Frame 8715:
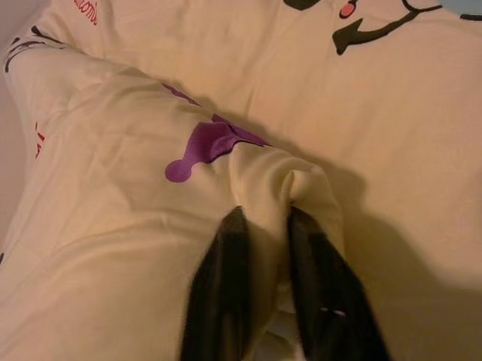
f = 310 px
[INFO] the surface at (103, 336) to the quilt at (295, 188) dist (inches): 3.2
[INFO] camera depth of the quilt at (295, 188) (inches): 4.0
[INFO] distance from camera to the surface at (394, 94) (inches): 5.5
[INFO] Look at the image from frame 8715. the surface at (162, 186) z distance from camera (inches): 5.2
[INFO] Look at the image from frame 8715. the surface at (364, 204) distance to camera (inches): 5.2
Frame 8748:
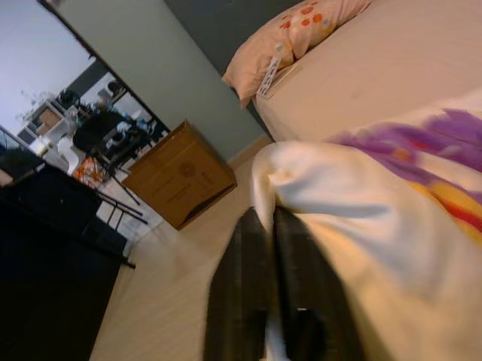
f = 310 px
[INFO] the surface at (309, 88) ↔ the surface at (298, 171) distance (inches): 30.6
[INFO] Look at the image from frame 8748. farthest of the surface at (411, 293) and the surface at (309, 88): surface at (309, 88)
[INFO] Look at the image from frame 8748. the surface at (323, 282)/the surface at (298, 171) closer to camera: surface at (323, 282)
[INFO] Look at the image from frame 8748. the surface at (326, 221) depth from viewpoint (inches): 3.8
